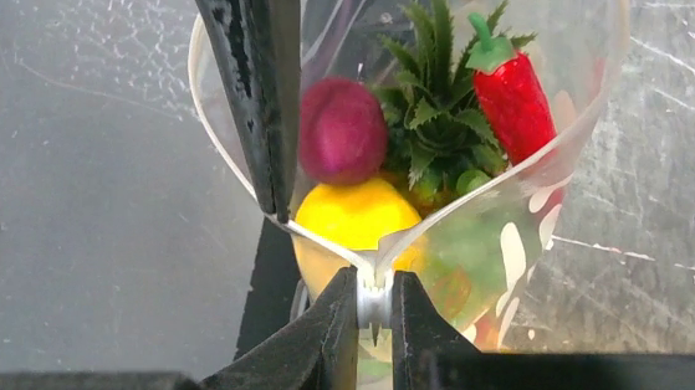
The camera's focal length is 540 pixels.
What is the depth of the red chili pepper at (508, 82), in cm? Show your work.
Real span ≈ 2.3 cm
Edge pixels: (477, 96), (534, 71)
Apparent span = sqrt((534 - 477)^2 + (96 - 71)^2) = 62 px
Depth = focal length * real span / apparent span = 540 * 2.3 / 62 = 20.0 cm
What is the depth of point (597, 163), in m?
0.457
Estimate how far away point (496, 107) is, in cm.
20.9
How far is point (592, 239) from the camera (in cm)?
45.5
